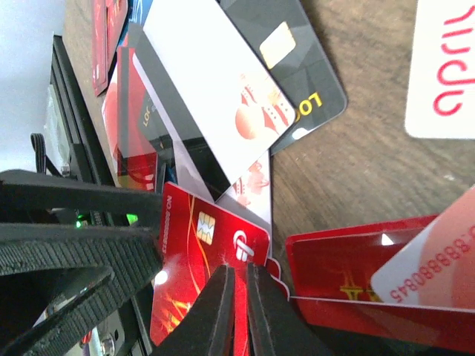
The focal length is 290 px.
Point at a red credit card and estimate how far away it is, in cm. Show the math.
Position in the image: (334, 262)
Edges: (360, 226), (370, 300)
Size in pixels = sqrt((370 - 360)**2 + (300 - 226)**2) = 75 px
Actual size ~ 1.8 cm
Depth = focal length * actual size / size in pixels = 290 * 1.8 / 75 = 7.0 cm
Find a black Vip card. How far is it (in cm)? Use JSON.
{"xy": [276, 27], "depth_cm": 8.3}
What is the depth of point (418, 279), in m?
0.061
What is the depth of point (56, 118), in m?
0.378
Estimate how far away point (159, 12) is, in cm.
12.0
